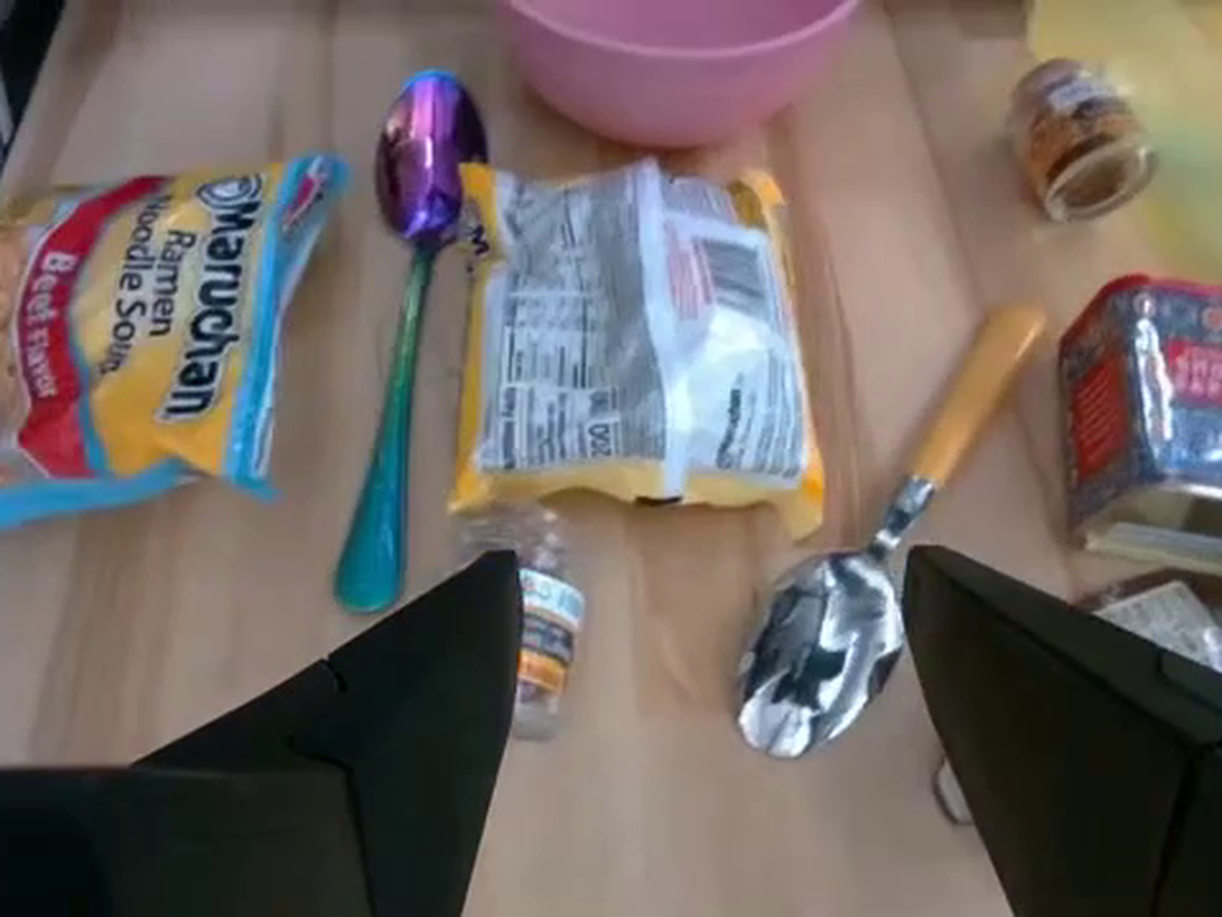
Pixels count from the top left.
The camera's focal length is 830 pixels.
Hey, which is nearer the camera, the Maruchan noodle packet at (75,390) or the spice jar at (1075,126)? Answer in JSON. -> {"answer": "Maruchan noodle packet"}
Whats the length of the spice jar at (1075,126)
I need it in inches. Answer in JSON. -> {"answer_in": 2.5}
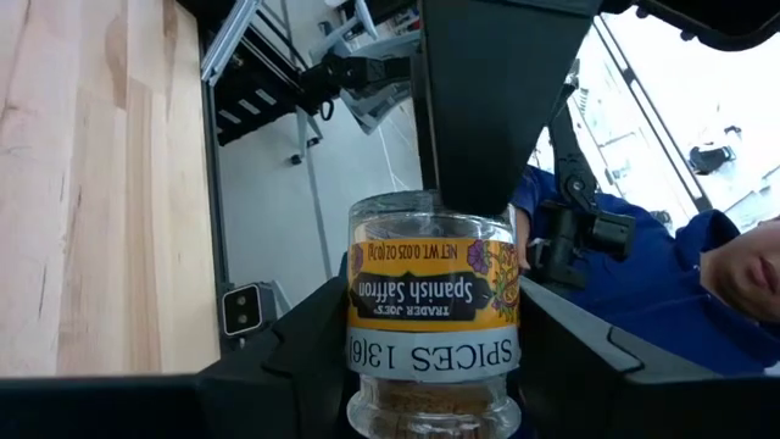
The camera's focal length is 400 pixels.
Whats the length of the brown label at (432,285)
I need it in inches. Answer in JSON. -> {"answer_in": 1.4}
